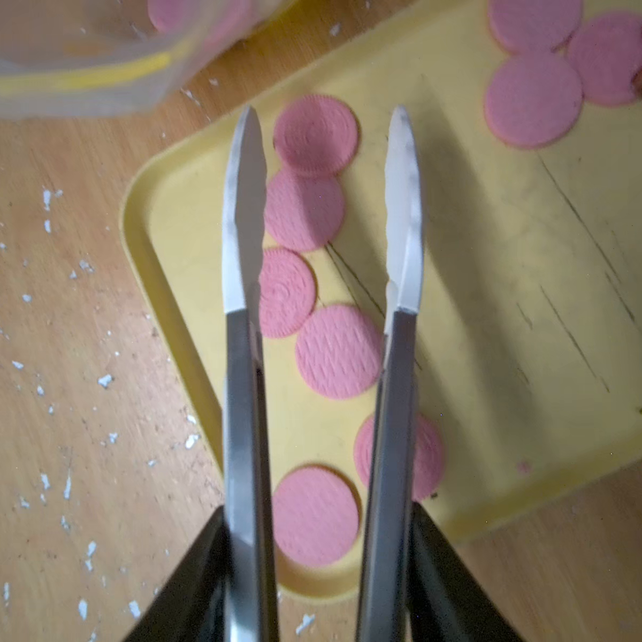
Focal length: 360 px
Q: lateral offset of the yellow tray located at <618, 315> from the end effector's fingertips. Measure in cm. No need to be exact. Right: 14 cm
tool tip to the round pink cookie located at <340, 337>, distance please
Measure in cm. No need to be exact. 9 cm
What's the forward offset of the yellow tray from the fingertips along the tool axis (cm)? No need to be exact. 9 cm
